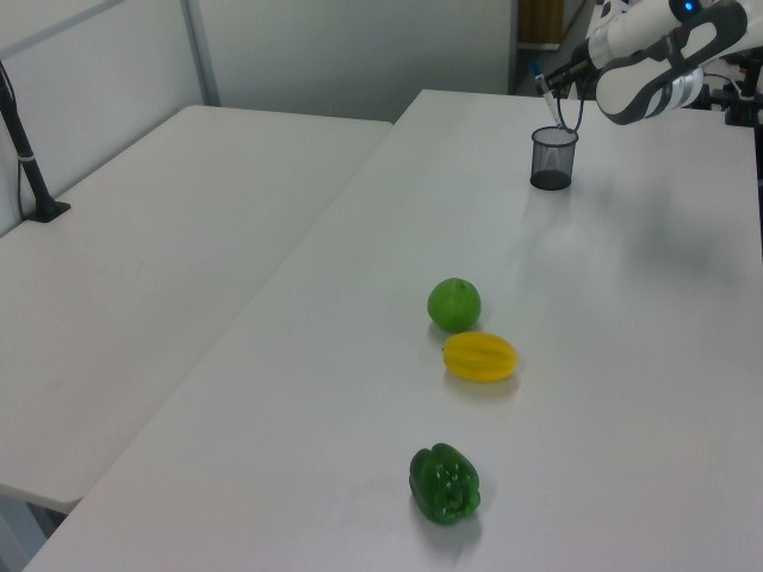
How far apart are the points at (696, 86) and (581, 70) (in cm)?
20.9
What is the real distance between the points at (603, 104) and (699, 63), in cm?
15.4
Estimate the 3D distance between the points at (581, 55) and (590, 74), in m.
0.04
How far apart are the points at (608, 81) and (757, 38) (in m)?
0.21
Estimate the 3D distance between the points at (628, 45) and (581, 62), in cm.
11.3
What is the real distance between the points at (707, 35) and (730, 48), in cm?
3.5
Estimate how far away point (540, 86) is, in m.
1.40
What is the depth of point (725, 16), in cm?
95.9
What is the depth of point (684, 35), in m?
1.00
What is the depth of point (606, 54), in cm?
120.7
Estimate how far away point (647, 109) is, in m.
1.11
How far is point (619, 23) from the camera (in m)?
1.18
